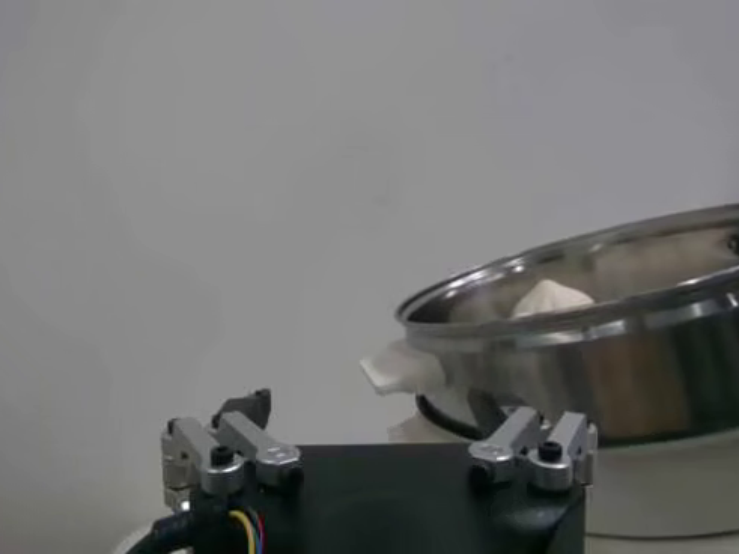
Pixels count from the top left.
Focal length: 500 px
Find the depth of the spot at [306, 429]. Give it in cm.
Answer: Approx. 68.4 cm.
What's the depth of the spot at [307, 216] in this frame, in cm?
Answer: Approx. 66.0 cm.
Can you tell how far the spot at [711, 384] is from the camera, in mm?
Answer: Approx. 234 mm.
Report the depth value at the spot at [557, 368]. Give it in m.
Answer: Approx. 0.255 m.
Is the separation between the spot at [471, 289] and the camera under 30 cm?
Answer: Nope.
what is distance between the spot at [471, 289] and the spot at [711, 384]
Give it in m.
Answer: Approx. 0.258 m.
